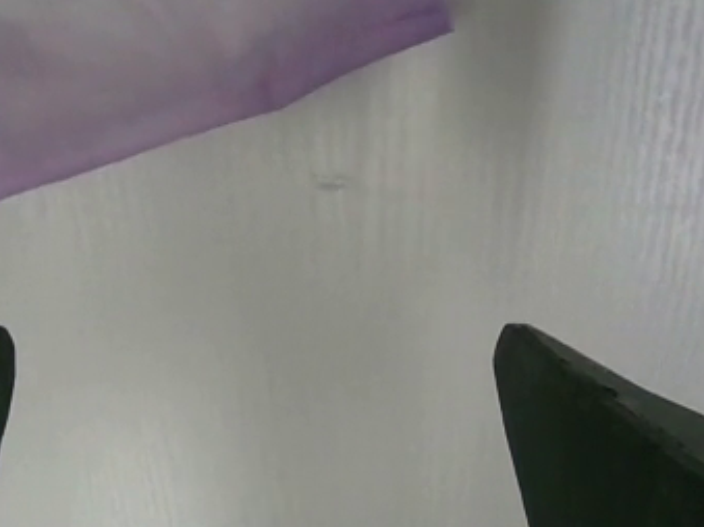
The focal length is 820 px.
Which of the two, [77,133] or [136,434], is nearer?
[77,133]

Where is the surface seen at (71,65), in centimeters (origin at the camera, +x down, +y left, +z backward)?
(-6.0, 8.5, -23.8)

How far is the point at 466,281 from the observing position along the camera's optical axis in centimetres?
24.5

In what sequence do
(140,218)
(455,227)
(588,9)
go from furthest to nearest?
(140,218), (455,227), (588,9)

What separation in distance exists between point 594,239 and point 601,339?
0.032 meters

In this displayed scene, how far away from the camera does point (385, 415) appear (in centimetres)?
27.2

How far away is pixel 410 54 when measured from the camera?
0.716 feet

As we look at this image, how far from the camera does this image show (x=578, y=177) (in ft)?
0.741

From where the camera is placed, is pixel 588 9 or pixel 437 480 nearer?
pixel 588 9

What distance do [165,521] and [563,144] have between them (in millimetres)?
209

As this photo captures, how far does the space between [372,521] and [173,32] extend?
0.182 m

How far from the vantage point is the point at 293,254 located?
0.252m

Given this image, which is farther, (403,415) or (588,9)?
(403,415)

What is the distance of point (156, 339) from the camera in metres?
0.276

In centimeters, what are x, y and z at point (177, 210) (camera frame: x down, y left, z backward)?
(-1.7, 5.6, -25.4)

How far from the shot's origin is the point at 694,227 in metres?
0.228

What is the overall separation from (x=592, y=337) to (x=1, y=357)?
0.170 meters

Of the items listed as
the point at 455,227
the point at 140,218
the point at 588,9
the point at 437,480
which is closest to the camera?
the point at 588,9

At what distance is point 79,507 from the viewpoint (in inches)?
12.73

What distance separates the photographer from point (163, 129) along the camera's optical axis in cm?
24.2

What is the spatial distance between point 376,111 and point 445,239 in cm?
4.3

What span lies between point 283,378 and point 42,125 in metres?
0.114

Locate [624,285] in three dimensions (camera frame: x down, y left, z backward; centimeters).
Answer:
(0.6, -7.6, -23.8)
